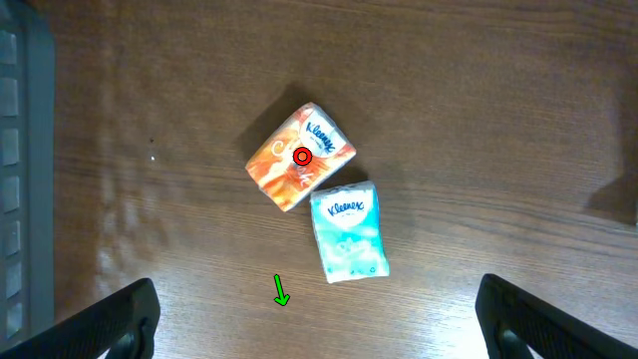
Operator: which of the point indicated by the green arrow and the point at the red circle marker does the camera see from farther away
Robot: point indicated by the green arrow
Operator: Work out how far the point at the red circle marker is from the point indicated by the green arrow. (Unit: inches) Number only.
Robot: 5.8
